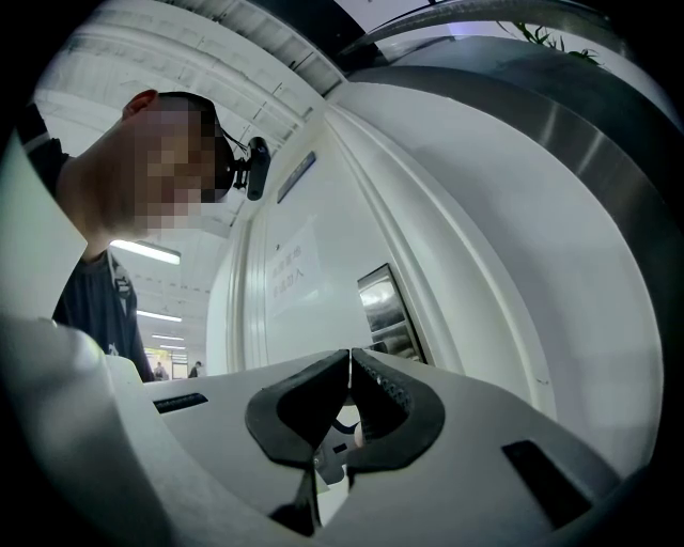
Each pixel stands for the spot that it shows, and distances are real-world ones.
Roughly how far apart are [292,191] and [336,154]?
248 mm

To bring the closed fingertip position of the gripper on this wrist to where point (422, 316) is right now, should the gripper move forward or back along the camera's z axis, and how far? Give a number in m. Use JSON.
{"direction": "forward", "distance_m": 0.079}

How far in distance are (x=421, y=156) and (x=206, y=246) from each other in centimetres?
180.5

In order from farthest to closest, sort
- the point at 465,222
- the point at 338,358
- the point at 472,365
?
the point at 465,222
the point at 472,365
the point at 338,358

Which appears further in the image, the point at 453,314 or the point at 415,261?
the point at 415,261

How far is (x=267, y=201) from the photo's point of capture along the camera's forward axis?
81.6 cm

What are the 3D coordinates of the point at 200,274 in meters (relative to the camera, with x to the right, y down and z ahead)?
(-1.643, 0.029, 1.458)

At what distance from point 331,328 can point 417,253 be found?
219 millimetres

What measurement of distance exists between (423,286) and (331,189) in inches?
14.95

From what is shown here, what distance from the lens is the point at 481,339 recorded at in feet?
0.420

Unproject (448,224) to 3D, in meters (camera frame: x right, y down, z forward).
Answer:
(0.121, -0.055, 0.169)

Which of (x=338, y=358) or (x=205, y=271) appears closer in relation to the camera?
(x=338, y=358)

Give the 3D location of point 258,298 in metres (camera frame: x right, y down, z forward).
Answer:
(-0.347, 0.107, 0.586)

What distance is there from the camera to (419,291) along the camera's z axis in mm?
195

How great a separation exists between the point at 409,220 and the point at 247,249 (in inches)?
35.79

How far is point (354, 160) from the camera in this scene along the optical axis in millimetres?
351

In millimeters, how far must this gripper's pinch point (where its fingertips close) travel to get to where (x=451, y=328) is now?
134

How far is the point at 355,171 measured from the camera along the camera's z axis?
1.120 feet

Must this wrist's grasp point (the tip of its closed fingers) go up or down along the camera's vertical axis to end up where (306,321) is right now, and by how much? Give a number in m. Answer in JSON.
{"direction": "down", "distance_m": 0.067}

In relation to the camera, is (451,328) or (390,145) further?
(390,145)

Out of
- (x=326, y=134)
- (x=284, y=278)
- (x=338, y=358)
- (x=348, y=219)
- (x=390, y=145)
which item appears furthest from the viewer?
(x=326, y=134)

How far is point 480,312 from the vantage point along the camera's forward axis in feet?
0.438

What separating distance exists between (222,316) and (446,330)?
976 mm

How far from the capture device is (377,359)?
0.278ft

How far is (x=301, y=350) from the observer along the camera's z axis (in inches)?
14.19

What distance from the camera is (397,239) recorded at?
232 millimetres

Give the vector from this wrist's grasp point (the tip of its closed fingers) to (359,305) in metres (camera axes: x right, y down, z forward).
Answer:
(0.031, 0.008, 0.181)
